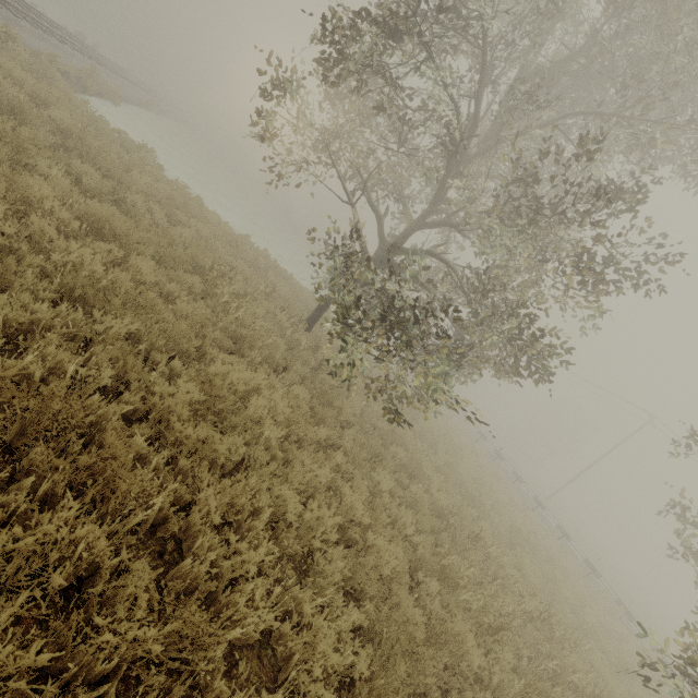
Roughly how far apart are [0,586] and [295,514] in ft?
9.55

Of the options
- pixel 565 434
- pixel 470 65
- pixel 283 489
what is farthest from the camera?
pixel 565 434

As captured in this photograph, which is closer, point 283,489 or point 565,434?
point 283,489

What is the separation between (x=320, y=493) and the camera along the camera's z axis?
5.52 meters

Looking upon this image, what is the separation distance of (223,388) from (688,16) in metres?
13.0

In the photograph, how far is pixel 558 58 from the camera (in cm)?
1001

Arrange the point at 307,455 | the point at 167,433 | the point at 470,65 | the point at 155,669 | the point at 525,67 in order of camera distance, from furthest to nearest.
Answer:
the point at 525,67
the point at 470,65
the point at 307,455
the point at 167,433
the point at 155,669

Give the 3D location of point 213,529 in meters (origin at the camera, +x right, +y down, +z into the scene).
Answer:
(-1.44, 1.92, 3.71)

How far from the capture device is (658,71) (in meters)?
8.12

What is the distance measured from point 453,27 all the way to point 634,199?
538 centimetres

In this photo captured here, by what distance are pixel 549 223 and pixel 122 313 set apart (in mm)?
7567

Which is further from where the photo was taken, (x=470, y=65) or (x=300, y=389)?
(x=470, y=65)

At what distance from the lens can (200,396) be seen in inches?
187

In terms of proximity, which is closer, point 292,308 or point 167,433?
point 167,433

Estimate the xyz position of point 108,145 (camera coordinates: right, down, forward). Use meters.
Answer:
(-7.44, -6.29, 10.80)

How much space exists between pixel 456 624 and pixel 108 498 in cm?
473

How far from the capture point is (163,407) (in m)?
3.90

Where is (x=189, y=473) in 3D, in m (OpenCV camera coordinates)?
(-1.74, 1.36, 3.81)

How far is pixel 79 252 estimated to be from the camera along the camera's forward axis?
15.8 ft

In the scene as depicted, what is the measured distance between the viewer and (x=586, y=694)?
6875mm
